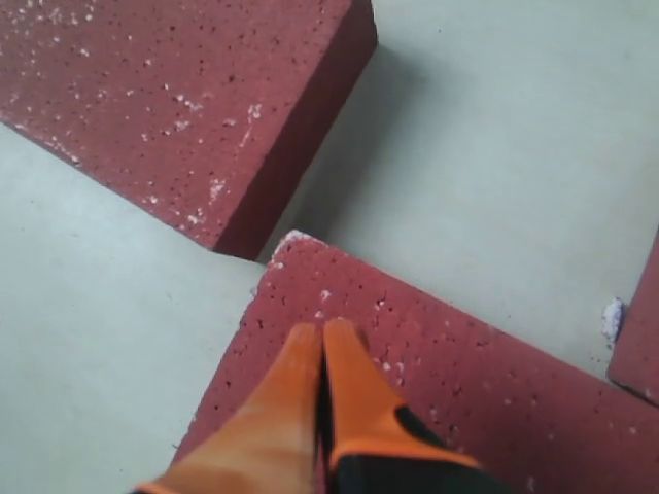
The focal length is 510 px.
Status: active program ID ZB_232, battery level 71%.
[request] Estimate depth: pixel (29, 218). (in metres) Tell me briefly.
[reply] Around 0.259 metres.
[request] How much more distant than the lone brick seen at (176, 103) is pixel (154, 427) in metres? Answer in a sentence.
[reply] I'd say 0.034 metres.
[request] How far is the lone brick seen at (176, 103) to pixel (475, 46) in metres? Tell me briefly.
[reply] ~0.133 metres
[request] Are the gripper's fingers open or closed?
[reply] The gripper is closed.
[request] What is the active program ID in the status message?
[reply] The active program ID is ZB_232.
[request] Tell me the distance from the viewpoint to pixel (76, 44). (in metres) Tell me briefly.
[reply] About 0.209 metres.
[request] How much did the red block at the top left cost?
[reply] I can't tell the block's price from a photo.
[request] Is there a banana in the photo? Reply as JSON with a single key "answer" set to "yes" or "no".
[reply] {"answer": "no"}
